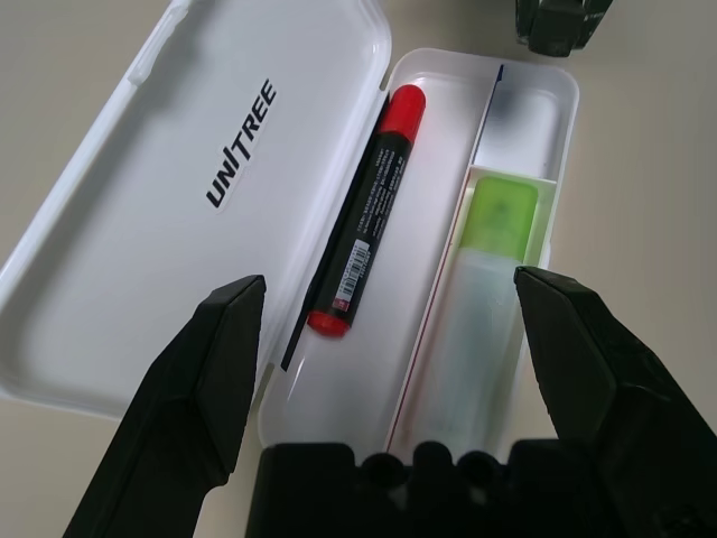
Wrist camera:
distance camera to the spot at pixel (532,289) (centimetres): 11.0
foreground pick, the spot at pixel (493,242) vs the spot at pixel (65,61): spot at pixel (493,242)
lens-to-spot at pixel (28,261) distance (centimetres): 10.8
